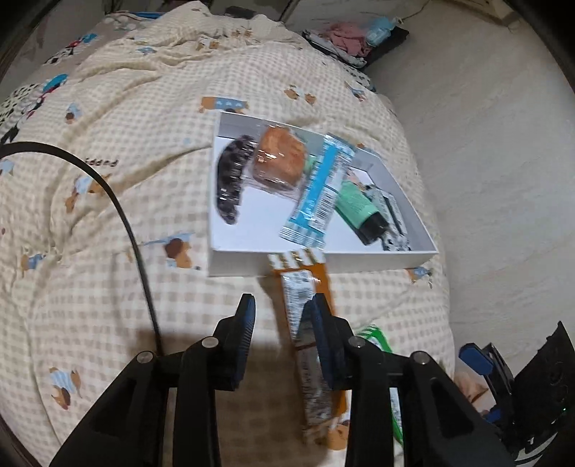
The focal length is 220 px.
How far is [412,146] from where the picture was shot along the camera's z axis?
0.844 metres

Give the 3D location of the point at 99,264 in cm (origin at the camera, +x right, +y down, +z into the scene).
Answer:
(-17.2, 1.8, 15.6)

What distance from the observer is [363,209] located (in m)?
0.225

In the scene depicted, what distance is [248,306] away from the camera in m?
0.103

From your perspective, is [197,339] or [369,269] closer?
[197,339]

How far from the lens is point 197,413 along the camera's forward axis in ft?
0.147

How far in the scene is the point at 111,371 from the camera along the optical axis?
0.107 metres

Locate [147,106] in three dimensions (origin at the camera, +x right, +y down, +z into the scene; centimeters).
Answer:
(-19.8, -20.6, 23.4)

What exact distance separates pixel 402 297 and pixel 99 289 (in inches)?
11.94

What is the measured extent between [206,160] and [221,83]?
0.559 feet

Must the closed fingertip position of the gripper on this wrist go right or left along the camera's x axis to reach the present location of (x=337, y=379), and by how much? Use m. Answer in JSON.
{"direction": "right", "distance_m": 0.020}

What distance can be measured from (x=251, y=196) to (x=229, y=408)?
0.596 feet

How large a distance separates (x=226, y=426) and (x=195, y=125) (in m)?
0.308

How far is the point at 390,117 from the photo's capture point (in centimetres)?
48.8

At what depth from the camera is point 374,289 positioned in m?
0.200

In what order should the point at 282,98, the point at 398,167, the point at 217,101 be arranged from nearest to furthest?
the point at 217,101 → the point at 282,98 → the point at 398,167

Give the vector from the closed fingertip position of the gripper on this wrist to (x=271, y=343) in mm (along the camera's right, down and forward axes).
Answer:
(-6, 31, 6)

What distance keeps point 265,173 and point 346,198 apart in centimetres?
9.6

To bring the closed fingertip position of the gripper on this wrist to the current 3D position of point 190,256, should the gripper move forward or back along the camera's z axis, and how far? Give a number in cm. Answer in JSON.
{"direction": "forward", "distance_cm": 3.1}

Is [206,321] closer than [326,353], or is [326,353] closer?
[326,353]

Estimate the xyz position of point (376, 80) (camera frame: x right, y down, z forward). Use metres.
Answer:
(0.638, -1.111, 1.080)

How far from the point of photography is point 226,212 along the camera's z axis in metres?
0.182

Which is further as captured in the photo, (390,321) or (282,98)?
(282,98)

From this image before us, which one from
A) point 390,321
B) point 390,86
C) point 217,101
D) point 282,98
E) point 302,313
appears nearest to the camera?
point 302,313

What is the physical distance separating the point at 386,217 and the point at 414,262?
0.210ft

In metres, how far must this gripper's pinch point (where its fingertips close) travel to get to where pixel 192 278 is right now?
0.069

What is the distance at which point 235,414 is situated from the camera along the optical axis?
0.109 metres
